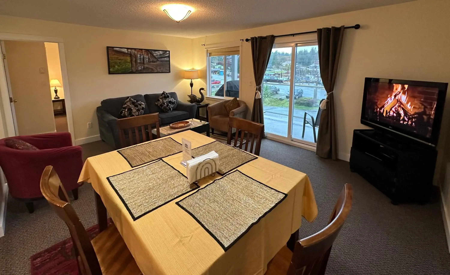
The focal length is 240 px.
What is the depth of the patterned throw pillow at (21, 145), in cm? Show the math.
Endpoints: (4, 142), (39, 149)
Physical size ≈ 35.9 cm
Size in pixels = √((39 - 4)² + (149 - 142)²) = 36 px
Depth = focal length · physical size / size in pixels = 240 · 35.9 / 36 = 239.3 cm
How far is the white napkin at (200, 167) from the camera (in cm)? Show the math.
Endpoints: (186, 173), (219, 160)
Physical size ≈ 21.2 cm
Size in pixels = √((219 - 186)² + (173 - 160)²) = 35 px
Depth = focal length · physical size / size in pixels = 240 · 21.2 / 35 = 145.4 cm
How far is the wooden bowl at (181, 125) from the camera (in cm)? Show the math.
Endpoints: (169, 126), (190, 122)
Physical size ≈ 32.7 cm
Size in pixels = √((190 - 169)² + (126 - 122)²) = 21 px
Depth = focal length · physical size / size in pixels = 240 · 32.7 / 21 = 373.7 cm
